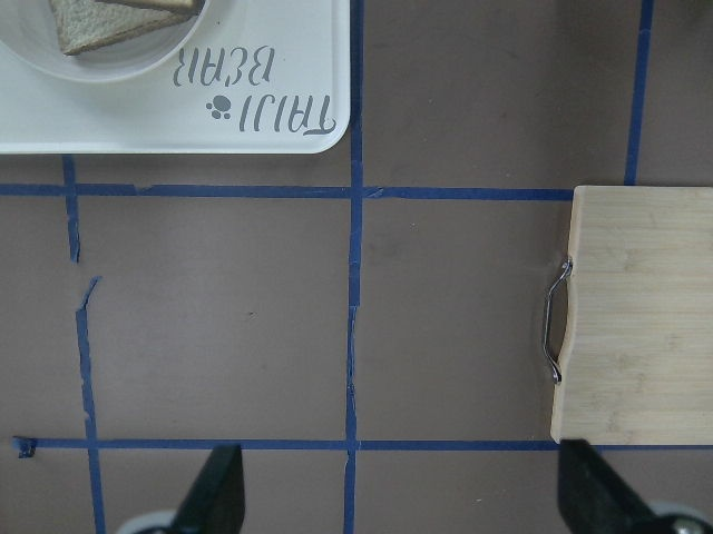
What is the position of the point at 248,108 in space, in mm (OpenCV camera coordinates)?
(-91, -131, 429)

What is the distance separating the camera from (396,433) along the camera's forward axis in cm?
49.0

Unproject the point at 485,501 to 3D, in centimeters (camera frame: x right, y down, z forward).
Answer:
(12.3, 22.9, 50.5)

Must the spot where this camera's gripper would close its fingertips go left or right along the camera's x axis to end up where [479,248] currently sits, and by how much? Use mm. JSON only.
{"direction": "right", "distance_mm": 95}

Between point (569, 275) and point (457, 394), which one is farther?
point (457, 394)

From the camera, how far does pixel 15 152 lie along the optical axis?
0.422 metres

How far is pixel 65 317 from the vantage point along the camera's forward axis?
45.7 centimetres

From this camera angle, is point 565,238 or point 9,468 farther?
point 9,468

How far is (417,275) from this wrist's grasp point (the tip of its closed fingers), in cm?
30.8

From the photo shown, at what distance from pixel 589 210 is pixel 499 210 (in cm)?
7.4

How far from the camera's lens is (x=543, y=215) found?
1.482 feet

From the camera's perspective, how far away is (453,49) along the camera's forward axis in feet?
1.396

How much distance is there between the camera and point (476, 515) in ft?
1.665

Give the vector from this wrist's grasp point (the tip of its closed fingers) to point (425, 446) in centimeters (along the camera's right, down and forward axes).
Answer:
(5.1, 11.3, 33.2)

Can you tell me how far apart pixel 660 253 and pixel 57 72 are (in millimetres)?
524

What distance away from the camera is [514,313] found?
1.536ft

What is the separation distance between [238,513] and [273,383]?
0.343 meters

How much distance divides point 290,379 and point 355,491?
0.130m

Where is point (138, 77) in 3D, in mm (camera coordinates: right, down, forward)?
(-180, -156, 423)

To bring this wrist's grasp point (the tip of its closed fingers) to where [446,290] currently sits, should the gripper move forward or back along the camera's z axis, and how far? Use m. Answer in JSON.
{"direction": "forward", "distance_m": 0.304}

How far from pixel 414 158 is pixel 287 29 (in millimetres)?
147

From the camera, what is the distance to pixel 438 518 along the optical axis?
50.8 cm

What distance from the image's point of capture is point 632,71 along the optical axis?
431 millimetres

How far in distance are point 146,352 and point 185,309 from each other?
54 millimetres
